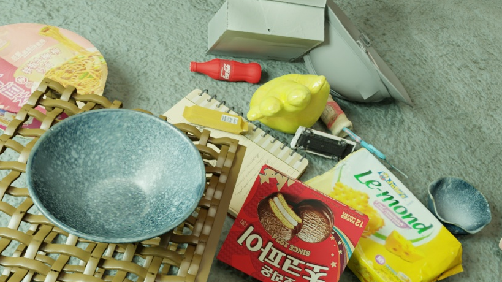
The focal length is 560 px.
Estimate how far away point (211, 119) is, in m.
0.847
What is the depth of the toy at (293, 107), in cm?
87.9
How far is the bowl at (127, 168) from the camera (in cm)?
47.3
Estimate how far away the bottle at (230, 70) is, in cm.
96.3
